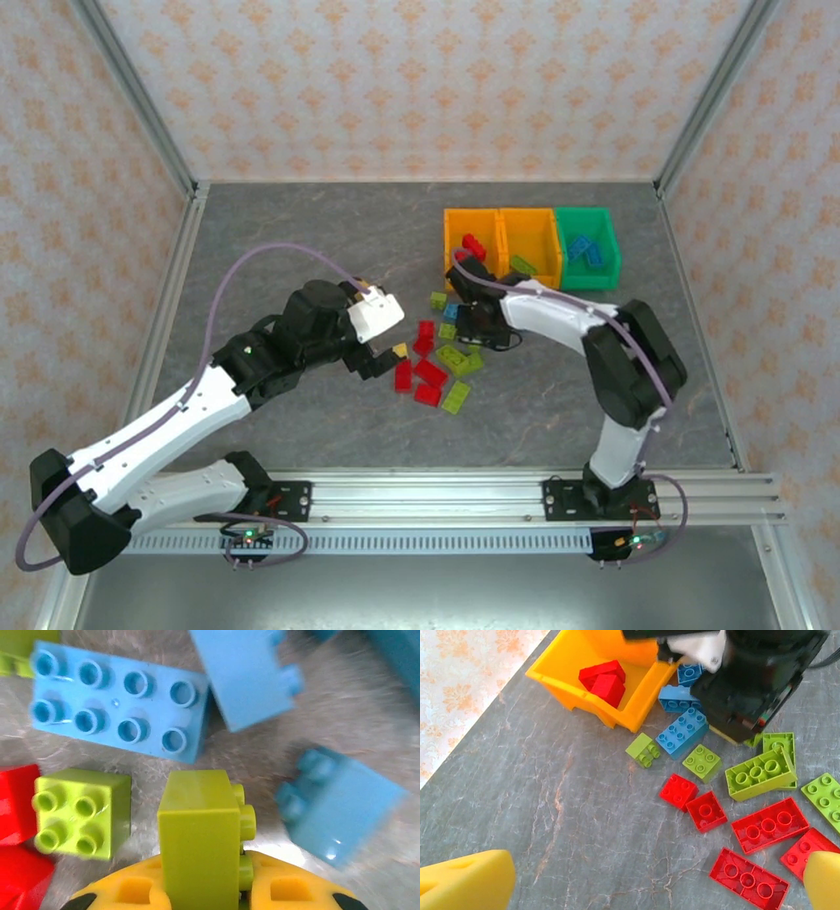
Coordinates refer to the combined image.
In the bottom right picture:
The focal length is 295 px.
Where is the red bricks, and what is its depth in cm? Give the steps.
Position in the image: (771, 825)
Opposite edges: (739, 839), (801, 812)
Apparent size = √((801 - 739)² + (839 - 812)²) = 68 px
Physical size ≈ 6.4 cm
Depth = focal length × physical size / apparent size = 295 × 6.4 / 68 = 27.8 cm
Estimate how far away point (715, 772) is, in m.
0.337
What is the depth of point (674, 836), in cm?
32.3
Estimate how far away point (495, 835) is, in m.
0.406
